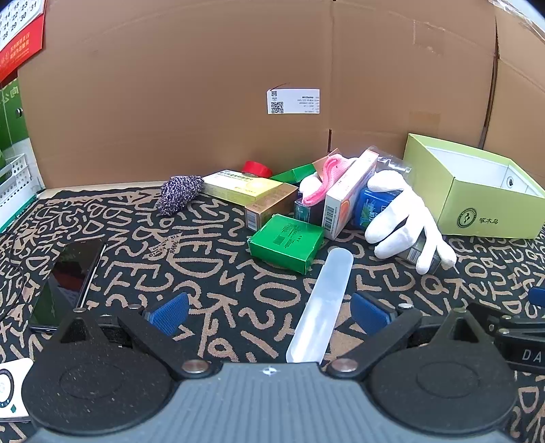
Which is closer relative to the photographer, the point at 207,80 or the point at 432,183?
the point at 432,183

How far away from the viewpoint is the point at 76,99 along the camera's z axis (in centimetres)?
32.0

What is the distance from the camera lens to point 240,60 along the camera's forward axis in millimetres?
307

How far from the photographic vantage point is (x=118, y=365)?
0.053 meters

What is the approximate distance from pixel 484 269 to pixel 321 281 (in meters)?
0.229

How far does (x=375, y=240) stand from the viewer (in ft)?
0.873

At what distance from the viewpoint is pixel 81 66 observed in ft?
0.928

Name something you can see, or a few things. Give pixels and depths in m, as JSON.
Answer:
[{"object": "white glove", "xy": [405, 218], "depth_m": 0.246}]

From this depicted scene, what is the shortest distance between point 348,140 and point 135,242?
13.75 inches

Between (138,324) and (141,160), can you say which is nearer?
(138,324)

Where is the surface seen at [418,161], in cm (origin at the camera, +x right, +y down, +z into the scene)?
(22.7, -10.7, 33.0)

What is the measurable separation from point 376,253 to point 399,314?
0.179m

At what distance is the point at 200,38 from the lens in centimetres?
28.3

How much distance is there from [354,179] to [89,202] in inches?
16.23

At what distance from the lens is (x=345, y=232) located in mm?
302

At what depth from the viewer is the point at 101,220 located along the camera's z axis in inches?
12.43

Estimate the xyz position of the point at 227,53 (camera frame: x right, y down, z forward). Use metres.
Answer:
(-0.063, -0.259, 0.300)
